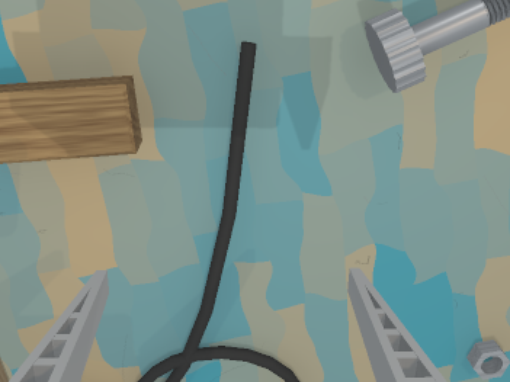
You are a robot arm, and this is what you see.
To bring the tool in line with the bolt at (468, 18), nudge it right.
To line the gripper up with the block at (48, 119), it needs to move 6.5 cm left.
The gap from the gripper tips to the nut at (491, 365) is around 17.5 cm.
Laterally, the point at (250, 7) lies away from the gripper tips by 1.0 cm right.
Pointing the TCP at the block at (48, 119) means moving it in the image up.
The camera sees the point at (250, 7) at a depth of 21.3 cm.
